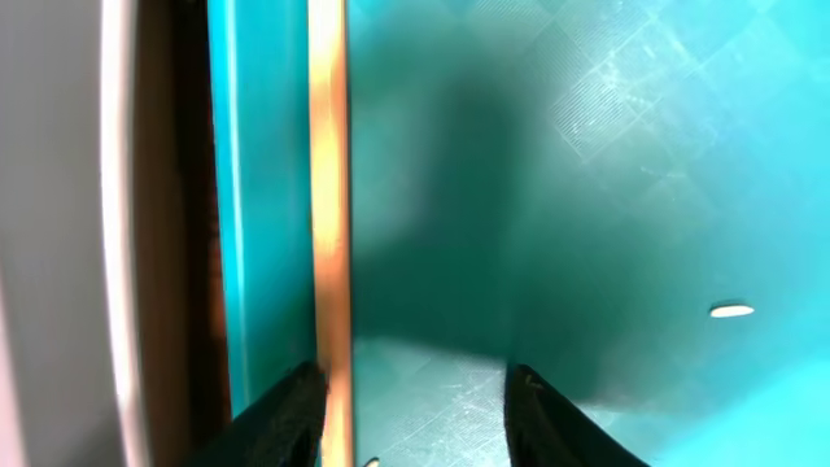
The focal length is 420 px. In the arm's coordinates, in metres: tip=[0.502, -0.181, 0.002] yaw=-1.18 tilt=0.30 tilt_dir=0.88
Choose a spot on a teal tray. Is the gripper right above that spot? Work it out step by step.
Teal tray: at (610, 169)
Going straight down, the gripper lands at: (415, 371)
Error right in the image ≈ 0.038 m
Error up in the image ≈ 0.048 m
Image right, in the arm's axes = (cos(yaw), sin(yaw)) = (cos(-1.18), sin(-1.18)) = (0.381, -0.925)
Image up, in the arm's axes = (-sin(yaw), cos(yaw)) = (0.925, 0.381)
Move = error right * image right + error up * image up = 0.038 * (0.381, -0.925) + 0.048 * (0.925, 0.381) = (0.059, -0.017) m
New position = tip + move = (0.502, -0.181) + (0.059, -0.017) = (0.561, -0.198) m
Length of the move = sqrt(0.059^2 + (-0.017)^2) = 0.061 m
Lined up (within 0.02 m)? 0.061 >= 0.02, so no
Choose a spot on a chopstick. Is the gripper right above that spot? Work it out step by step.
Chopstick: at (328, 195)
Going straight down, the gripper lands at: (415, 371)
Error right in the image ≈ -0.018 m
Error up in the image ≈ 0.042 m
Image right, in the arm's axes = (cos(yaw), sin(yaw)) = (cos(-1.18), sin(-1.18)) = (0.381, -0.925)
Image up, in the arm's axes = (-sin(yaw), cos(yaw)) = (0.925, 0.381)
Move = error right * image right + error up * image up = -0.018 * (0.381, -0.925) + 0.042 * (0.925, 0.381) = (0.032, 0.033) m
New position = tip + move = (0.502, -0.181) + (0.032, 0.033) = (0.534, -0.148) m
Length of the move = sqrt(0.032^2 + 0.033^2) = 0.046 m
Lined up (within 0.02 m)? 0.046 >= 0.02, so no
